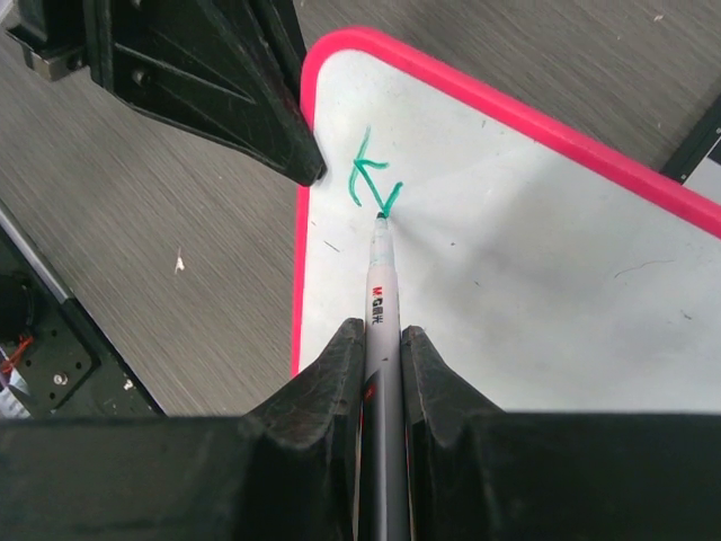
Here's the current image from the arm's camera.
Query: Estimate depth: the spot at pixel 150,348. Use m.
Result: 0.440 m.
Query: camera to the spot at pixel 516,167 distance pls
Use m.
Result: 0.140 m.
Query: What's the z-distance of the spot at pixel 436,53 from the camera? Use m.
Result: 0.373 m.
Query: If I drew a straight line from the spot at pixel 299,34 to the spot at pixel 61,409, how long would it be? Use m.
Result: 0.434 m.
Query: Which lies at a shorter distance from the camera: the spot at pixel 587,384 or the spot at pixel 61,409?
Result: The spot at pixel 587,384.
